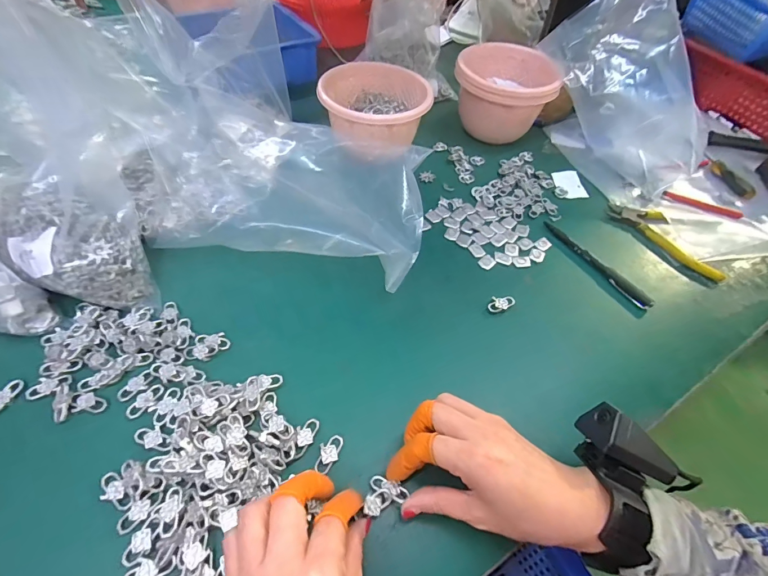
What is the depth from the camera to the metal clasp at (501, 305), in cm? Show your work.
Edge pixels: (487, 305), (515, 304)
Real size across the view ≈ 3.0 cm
Size in the image = √((515 - 487)² + (305 - 304)²) = 28 px
Focal length ≈ 380 px
Distance = focal length · real size / size in the image = 380 · 3.0 / 28 = 40.7 cm
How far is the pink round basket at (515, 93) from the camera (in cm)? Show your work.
Edge pixels: (455, 78), (563, 78)
Real size across the view ≈ 16.4 cm
Size in the image = 563 - 455 = 108 px
Distance = focal length · real size / size in the image = 380 · 16.4 / 108 = 57.7 cm
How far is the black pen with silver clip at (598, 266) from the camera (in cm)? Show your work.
Edge pixels: (547, 221), (649, 308)
Real size across the view ≈ 16.0 cm
Size in the image = √((649 - 547)² + (308 - 221)²) = 134 px
Distance = focal length · real size / size in the image = 380 · 16.0 / 134 = 45.4 cm
